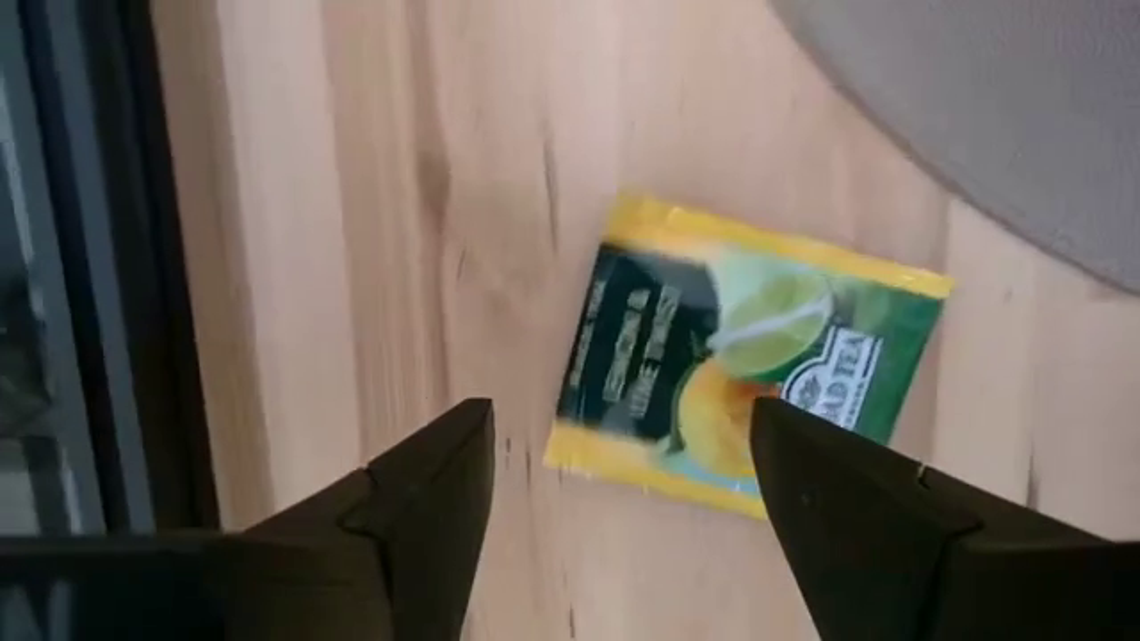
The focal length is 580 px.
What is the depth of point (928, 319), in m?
0.126
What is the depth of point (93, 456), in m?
0.133
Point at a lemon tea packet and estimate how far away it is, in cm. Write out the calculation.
Position in the image: (738, 312)
Edge pixels: (577, 326), (898, 408)
Size in the image = √((898 − 577)² + (408 − 326)²) = 331 px
Physical size ≈ 7.5 cm
Depth = focal length × physical size / size in the image = 580 × 7.5 / 331 = 13.1 cm
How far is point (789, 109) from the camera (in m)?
0.123
